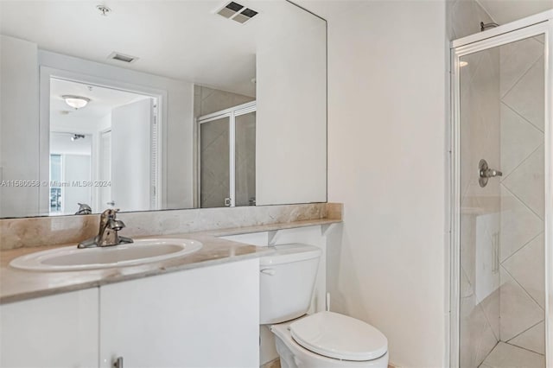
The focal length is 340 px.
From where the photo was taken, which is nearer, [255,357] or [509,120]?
[255,357]

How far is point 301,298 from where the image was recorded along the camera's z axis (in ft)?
5.74

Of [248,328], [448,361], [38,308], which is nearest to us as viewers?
[38,308]

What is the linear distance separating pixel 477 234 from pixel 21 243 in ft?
6.79

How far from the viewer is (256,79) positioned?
2.01 metres

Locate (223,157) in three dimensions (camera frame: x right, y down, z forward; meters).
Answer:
(-0.29, -0.14, 1.86)

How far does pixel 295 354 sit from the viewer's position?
1.46 m

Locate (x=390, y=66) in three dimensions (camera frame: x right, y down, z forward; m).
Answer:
(0.63, -0.65, 1.91)

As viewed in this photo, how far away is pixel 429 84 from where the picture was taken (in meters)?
1.75

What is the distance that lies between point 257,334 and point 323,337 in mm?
428

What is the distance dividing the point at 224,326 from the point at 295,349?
0.52m

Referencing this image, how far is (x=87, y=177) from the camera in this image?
4.60 feet

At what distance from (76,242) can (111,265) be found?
19.3 inches

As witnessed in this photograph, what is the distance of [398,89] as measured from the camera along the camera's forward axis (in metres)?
1.87

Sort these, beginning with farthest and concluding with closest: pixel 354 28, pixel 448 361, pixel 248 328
pixel 354 28 → pixel 448 361 → pixel 248 328

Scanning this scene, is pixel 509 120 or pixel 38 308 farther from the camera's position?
pixel 509 120

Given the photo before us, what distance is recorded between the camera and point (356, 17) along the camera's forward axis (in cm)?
209

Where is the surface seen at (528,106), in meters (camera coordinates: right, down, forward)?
(1.19, -0.37, 1.63)

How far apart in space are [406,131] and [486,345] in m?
1.25

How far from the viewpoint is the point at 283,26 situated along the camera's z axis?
2.10 meters

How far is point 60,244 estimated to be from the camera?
1.28 meters

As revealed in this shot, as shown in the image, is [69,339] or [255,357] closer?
[69,339]

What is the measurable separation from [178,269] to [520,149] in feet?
5.57
